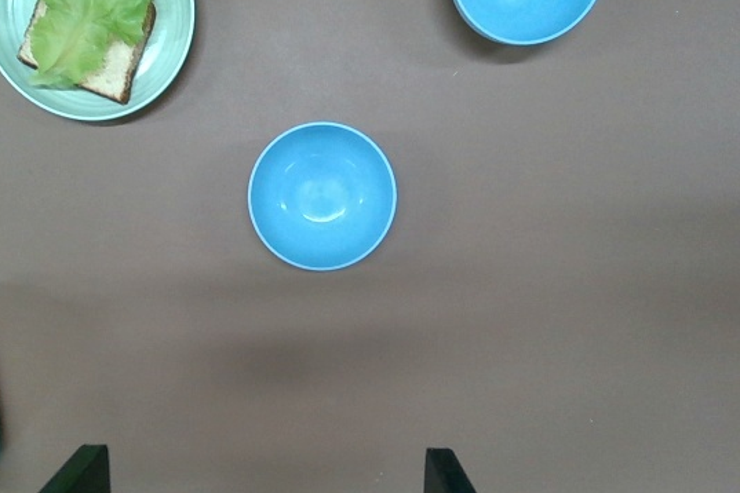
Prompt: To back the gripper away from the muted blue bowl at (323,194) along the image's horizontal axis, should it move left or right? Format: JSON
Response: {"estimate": "left"}

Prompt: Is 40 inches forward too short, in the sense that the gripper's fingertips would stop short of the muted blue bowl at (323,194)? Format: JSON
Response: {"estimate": false}

